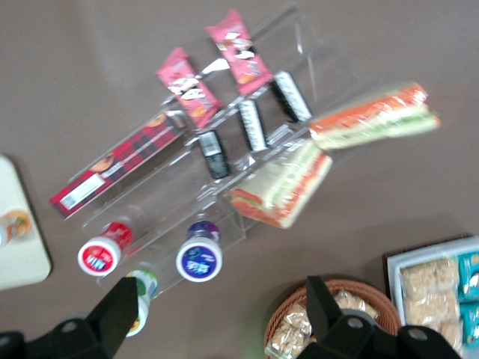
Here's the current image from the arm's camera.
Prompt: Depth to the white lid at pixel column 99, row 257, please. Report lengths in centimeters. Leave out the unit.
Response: 41.3

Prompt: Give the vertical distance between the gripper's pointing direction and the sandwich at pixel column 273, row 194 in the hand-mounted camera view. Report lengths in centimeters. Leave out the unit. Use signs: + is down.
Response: -1.4

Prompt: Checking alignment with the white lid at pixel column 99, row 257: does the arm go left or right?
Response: left

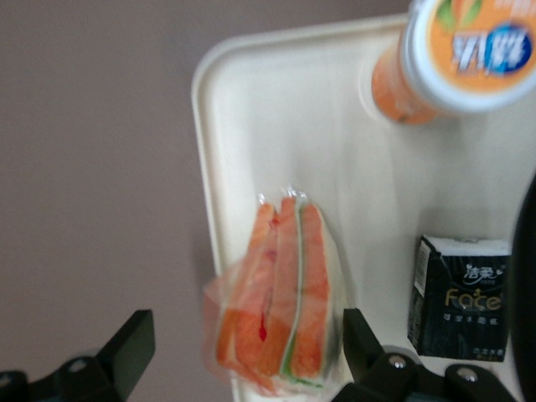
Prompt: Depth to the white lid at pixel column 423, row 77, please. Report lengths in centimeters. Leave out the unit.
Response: 12.3

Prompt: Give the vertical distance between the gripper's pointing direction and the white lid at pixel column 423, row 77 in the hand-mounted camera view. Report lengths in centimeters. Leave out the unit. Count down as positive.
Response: -10.4

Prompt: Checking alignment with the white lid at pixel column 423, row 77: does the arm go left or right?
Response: right

